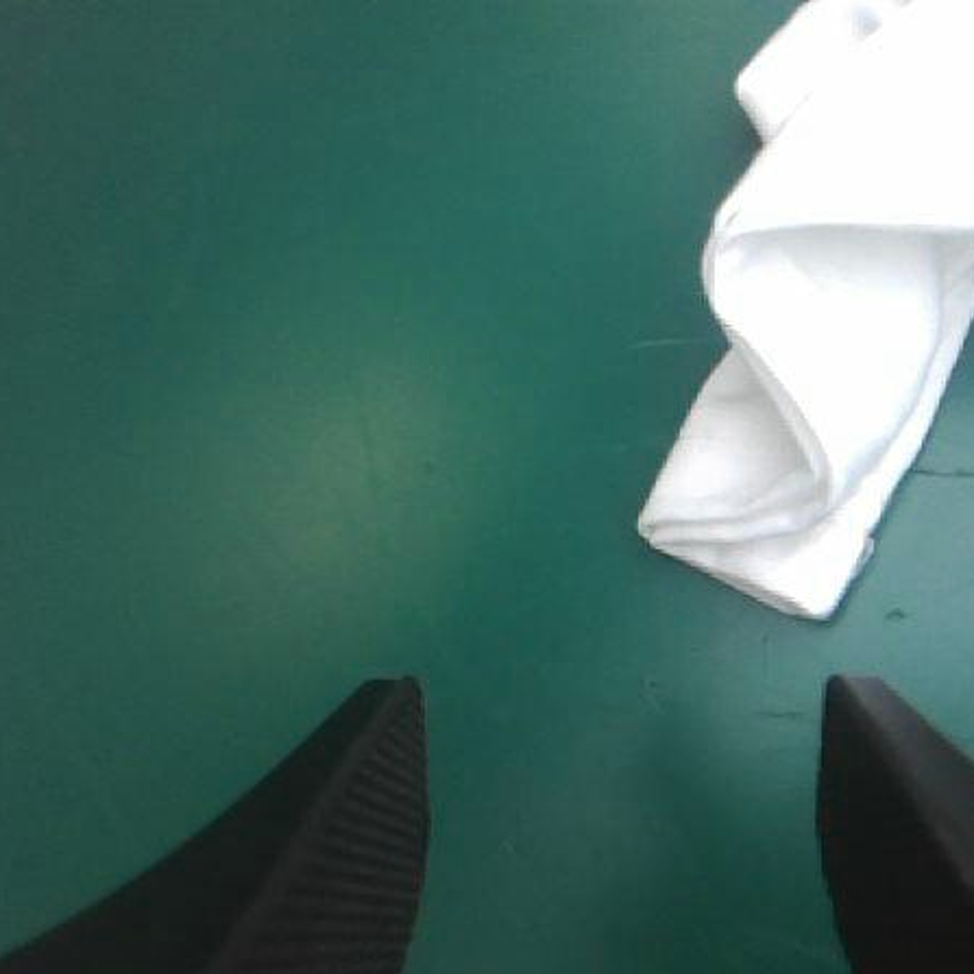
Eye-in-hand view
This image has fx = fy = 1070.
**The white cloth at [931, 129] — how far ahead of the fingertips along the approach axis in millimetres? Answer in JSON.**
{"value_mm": 60}

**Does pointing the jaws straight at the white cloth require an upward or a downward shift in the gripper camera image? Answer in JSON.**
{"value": "up"}

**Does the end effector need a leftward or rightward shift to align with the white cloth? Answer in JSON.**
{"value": "right"}

